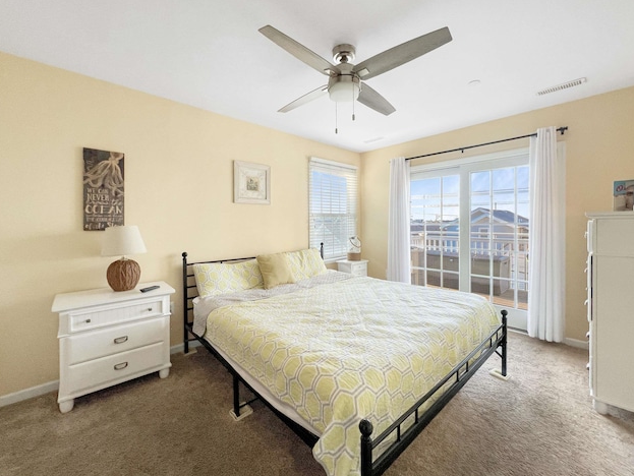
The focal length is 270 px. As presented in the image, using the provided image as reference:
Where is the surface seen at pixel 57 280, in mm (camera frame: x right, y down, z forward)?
(-2259, 369, 2337)

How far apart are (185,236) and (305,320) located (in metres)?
1.85

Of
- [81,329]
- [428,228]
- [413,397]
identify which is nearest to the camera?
[413,397]

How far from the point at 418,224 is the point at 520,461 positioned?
11.0ft

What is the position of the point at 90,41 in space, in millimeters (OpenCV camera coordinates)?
(-1683, -1461, 2005)

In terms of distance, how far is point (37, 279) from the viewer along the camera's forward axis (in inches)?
88.7

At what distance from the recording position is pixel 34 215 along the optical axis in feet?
7.33

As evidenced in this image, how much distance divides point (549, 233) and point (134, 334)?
14.5 feet

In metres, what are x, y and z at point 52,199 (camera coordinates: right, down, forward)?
(-2.27, -0.33, 2.31)

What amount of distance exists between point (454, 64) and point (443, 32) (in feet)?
3.42

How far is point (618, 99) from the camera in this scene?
2756mm

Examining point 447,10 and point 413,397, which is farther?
point 447,10

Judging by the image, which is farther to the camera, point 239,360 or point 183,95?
point 183,95

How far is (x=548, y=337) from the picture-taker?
3.08m

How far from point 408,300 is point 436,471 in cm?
122

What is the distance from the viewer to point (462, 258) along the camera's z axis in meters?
3.97

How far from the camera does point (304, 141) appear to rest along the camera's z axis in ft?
13.8

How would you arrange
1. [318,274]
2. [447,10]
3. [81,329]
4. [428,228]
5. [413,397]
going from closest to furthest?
[413,397] < [447,10] < [81,329] < [318,274] < [428,228]

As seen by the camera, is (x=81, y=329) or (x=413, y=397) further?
(x=81, y=329)

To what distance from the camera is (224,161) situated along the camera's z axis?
3.33 m

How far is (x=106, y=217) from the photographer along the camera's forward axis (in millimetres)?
2540

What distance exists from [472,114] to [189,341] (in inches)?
173

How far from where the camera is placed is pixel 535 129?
10.7ft
